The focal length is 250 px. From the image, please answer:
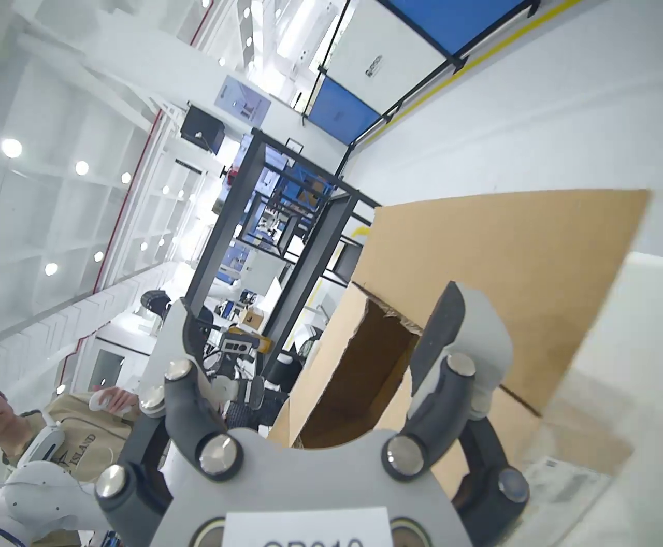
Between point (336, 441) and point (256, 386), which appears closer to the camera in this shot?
point (336, 441)

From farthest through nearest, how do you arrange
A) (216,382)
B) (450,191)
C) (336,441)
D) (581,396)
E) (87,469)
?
(450,191) > (87,469) > (216,382) > (336,441) > (581,396)

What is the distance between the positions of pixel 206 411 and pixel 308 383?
33.6cm

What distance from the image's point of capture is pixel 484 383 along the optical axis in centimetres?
7.3

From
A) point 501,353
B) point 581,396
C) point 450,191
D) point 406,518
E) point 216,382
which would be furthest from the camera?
point 450,191

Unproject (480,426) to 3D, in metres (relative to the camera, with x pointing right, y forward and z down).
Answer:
(0.049, 0.076, 0.050)

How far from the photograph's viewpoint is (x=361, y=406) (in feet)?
1.455

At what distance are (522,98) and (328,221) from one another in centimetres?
136.5

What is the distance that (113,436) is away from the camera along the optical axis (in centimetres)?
86.4

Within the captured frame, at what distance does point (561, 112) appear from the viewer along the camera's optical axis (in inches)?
40.58

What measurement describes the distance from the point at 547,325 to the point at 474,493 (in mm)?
105

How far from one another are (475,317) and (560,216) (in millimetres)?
115

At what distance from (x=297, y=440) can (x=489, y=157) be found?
1.626m

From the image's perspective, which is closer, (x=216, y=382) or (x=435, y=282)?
(x=435, y=282)

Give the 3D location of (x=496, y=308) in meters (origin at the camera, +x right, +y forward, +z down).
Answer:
(0.109, 0.156, 0.026)

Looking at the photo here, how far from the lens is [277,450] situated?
0.198ft

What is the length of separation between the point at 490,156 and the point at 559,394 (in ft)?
5.299

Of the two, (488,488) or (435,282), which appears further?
(435,282)

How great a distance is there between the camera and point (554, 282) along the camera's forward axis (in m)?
0.130

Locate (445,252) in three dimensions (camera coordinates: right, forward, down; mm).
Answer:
(104, 216, -13)

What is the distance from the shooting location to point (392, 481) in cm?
5.1

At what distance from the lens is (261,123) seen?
366.9 cm

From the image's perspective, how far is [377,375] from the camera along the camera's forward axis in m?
0.437
